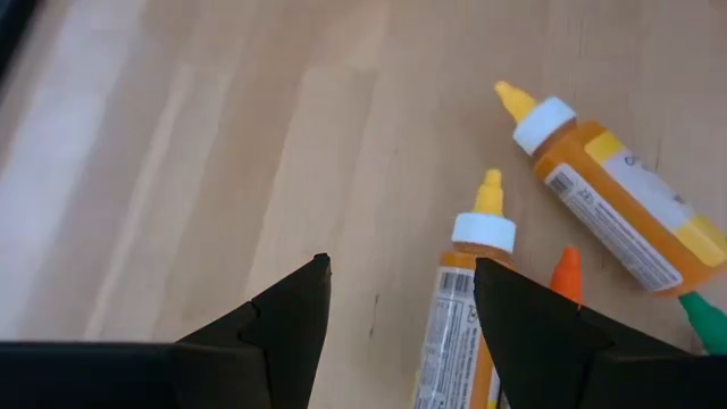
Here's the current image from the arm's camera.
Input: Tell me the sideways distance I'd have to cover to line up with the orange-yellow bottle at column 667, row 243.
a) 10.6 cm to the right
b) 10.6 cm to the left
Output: a
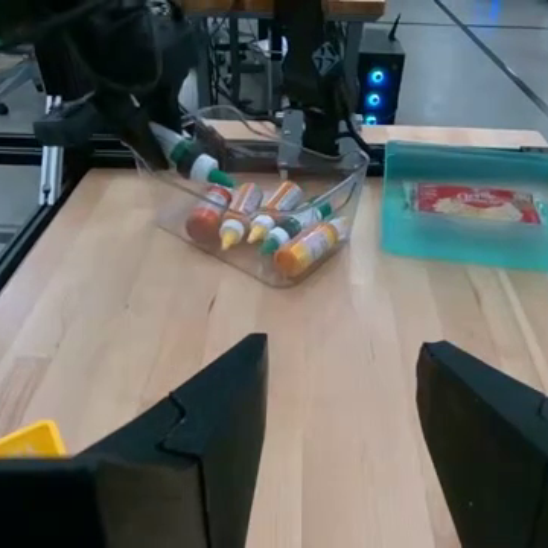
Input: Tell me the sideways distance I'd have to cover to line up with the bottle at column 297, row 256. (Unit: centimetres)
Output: 1.6 cm to the left.
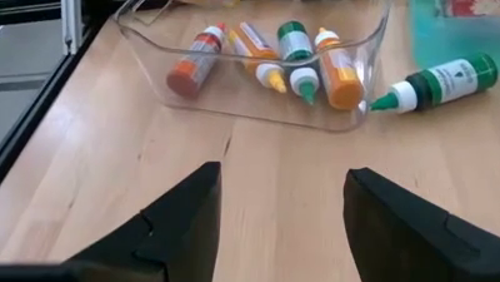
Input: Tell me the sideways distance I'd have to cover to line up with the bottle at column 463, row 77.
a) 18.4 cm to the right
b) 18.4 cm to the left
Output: a
